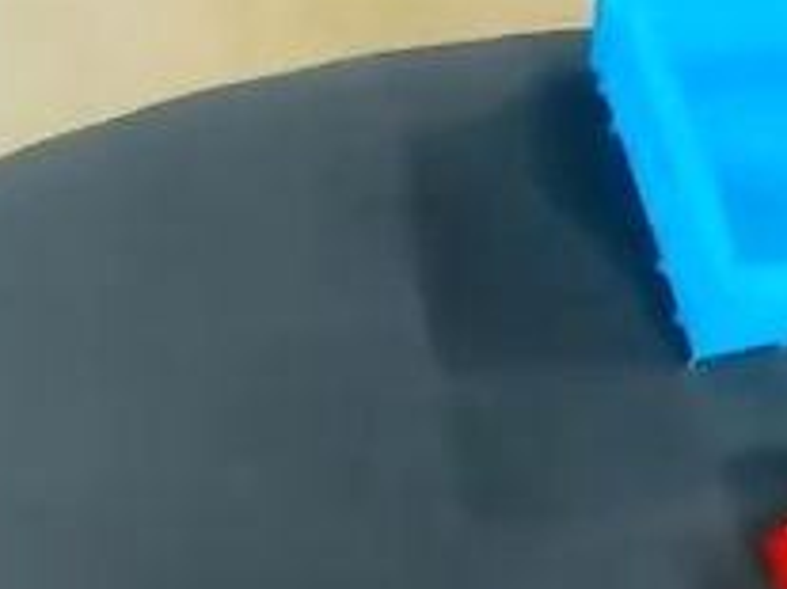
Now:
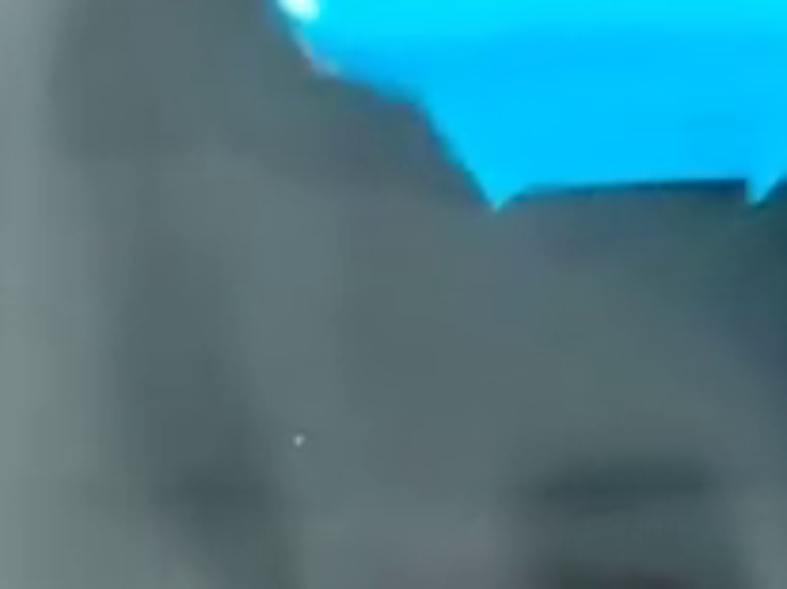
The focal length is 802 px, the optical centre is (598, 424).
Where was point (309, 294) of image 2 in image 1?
[622, 409]
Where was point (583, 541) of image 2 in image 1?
[755, 485]
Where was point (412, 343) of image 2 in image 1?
[671, 422]
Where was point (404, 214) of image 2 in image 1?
[655, 374]
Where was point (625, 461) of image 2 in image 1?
[763, 452]
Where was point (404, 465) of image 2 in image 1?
[679, 469]
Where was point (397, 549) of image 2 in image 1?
[682, 504]
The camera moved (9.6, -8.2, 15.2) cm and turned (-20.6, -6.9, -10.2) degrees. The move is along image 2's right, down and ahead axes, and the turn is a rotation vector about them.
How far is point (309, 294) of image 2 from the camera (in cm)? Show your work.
Match in image 1: (622, 409)
Lens distortion: too large to triangulate
Depth ≈ 11.4 cm
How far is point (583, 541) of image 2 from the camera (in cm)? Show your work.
Match in image 1: (755, 485)
Lens distortion: small
With the camera's turn undone = (755, 485) rotated by (20.6, 6.9, 10.2) degrees = (878, 227)
Parallax in y = 227 - 541 = -314 px
Pixels from centre = 227 - 424 = -197 px
Depth = (focal length × move down - pixels from centre × move ahead) / parallax = (802 × (-8.2) - (-197) × 15.2) / (-314) = (-6576.4 - (-2994.4)) / (-314) = -3582 / (-314) = 11.4 cm
